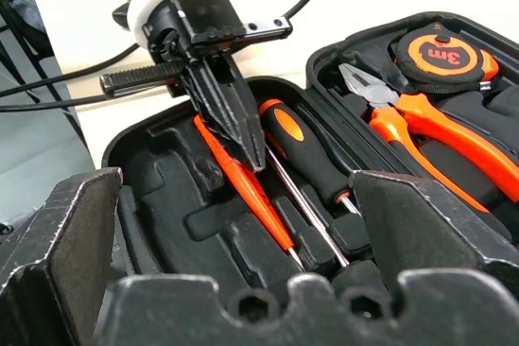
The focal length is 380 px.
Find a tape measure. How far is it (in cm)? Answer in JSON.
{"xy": [441, 64], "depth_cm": 25.3}
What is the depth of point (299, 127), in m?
0.233
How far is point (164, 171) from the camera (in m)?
0.249
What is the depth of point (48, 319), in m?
0.061
